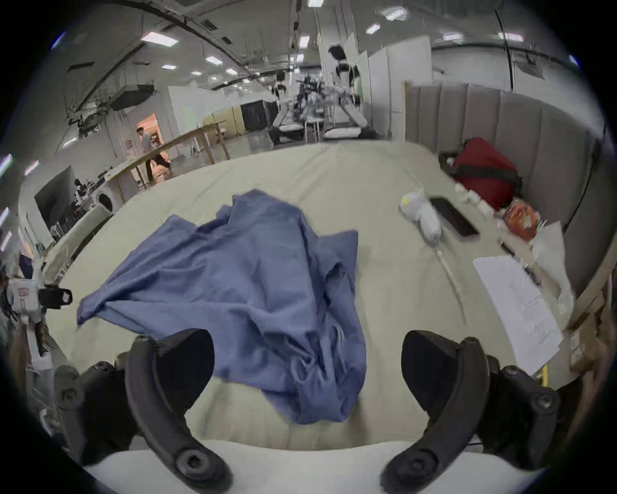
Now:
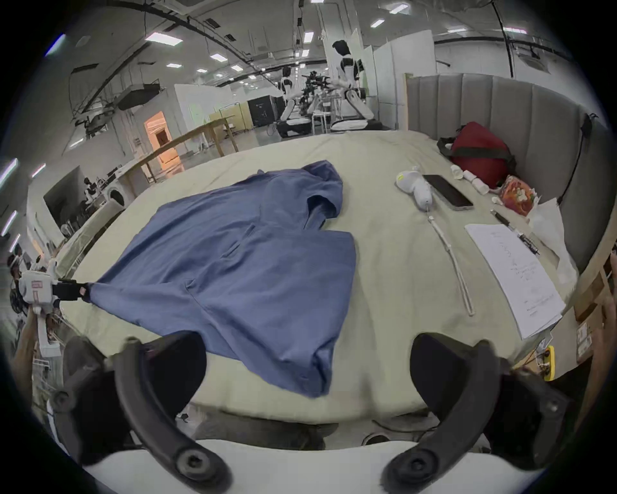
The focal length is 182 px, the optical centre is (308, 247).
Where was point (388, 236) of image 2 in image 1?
[395, 278]
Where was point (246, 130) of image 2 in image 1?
[238, 134]
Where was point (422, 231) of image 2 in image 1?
[430, 270]
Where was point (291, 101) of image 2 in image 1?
[284, 106]
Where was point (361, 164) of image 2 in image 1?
[361, 183]
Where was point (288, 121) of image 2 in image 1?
[281, 127]
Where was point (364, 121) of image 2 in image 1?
[358, 128]
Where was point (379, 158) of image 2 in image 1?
[379, 175]
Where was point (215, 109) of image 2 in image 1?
[208, 112]
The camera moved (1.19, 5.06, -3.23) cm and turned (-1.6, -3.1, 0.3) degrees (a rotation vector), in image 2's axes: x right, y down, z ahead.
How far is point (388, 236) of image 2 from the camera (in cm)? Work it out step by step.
Match in image 1: (395, 278)
Lens distortion: too large to triangulate
Depth ≈ 25.4 cm
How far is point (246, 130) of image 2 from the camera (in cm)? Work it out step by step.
Match in image 1: (238, 134)
Lens distortion: too large to triangulate
Depth ≈ 613.0 cm
